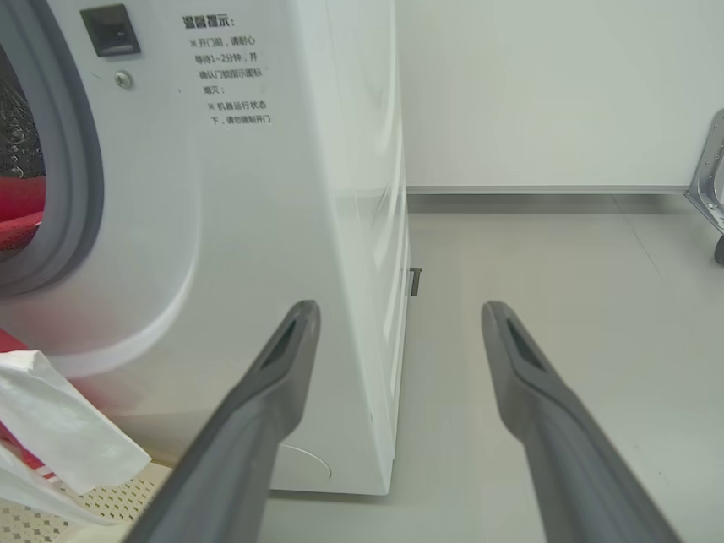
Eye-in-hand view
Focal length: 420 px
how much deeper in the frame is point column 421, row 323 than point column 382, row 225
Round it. 27 centimeters
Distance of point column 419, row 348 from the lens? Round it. 63 centimeters
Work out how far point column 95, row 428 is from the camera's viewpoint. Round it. 29 centimeters
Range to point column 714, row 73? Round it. 68 centimeters
